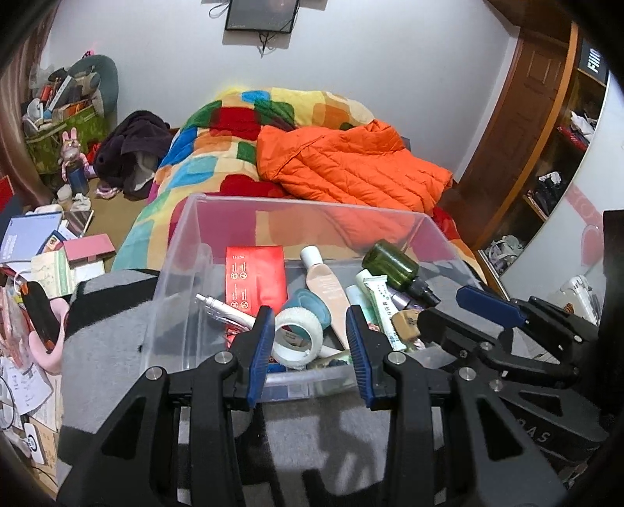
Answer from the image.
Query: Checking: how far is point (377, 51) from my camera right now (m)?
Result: 1.167 meters
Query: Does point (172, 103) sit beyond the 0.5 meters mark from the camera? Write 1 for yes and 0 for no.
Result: 1
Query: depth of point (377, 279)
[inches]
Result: 8.5 inches
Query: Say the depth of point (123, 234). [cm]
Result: 54.0 centimeters
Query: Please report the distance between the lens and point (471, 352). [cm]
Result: 9.1 centimeters
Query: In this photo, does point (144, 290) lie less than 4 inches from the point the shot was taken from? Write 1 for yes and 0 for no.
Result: 0
